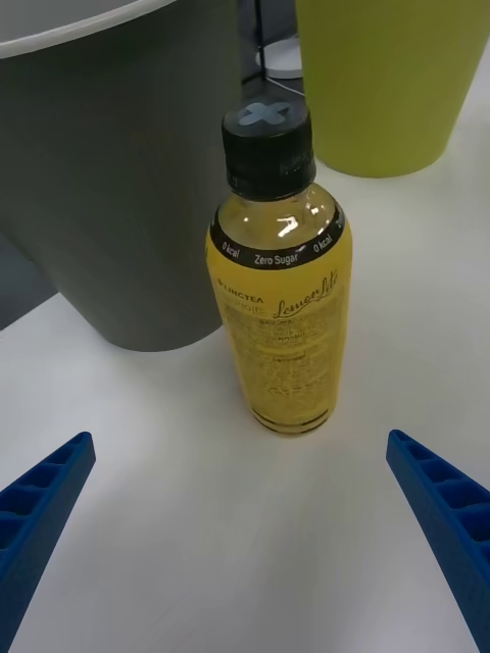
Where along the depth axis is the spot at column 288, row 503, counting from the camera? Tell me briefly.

About 25.1 cm.

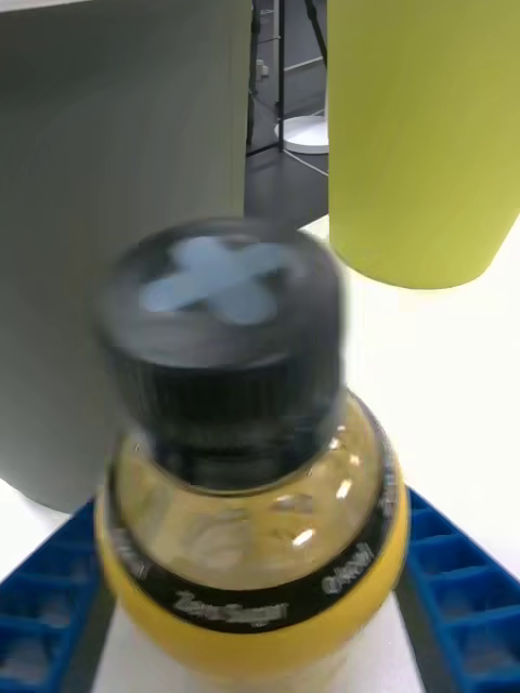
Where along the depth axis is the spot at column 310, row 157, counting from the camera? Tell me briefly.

About 227.3 cm.

